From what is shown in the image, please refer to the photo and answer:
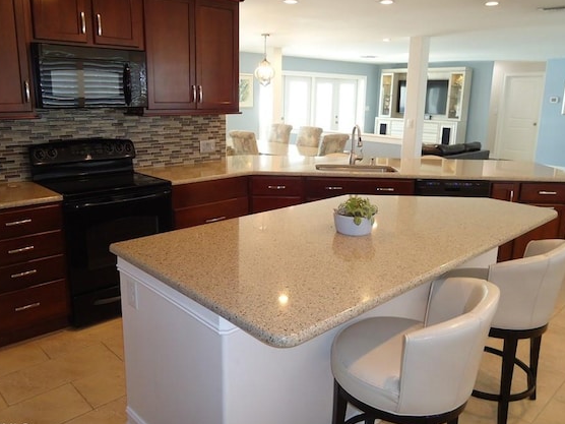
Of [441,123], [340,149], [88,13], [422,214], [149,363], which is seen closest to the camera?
[149,363]

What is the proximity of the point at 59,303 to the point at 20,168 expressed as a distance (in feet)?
3.20

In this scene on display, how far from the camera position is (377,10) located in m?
4.41

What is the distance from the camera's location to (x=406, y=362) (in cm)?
124

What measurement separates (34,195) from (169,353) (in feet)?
5.18

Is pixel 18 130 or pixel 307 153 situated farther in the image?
pixel 307 153

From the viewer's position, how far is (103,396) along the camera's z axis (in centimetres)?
223

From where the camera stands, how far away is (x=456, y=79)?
10364 millimetres

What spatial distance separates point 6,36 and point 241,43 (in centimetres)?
512

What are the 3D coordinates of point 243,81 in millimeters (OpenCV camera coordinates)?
(-787, -2616, 9196)

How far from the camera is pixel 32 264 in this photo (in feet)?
8.62

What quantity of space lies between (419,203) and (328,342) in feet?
3.62

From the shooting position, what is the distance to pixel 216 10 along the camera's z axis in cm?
361

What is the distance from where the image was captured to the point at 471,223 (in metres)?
2.15

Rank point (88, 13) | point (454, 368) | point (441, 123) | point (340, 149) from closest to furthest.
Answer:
point (454, 368) → point (88, 13) → point (340, 149) → point (441, 123)

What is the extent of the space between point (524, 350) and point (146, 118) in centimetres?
310

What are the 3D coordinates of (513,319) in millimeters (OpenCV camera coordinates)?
(915, 426, 1850)

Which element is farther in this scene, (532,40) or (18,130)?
(532,40)

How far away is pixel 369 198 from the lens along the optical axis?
2632 mm

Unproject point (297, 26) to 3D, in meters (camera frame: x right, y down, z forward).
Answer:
(0.18, -2.23, 5.50)

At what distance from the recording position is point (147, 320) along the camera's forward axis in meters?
1.69

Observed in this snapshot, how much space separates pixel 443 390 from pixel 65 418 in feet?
5.46
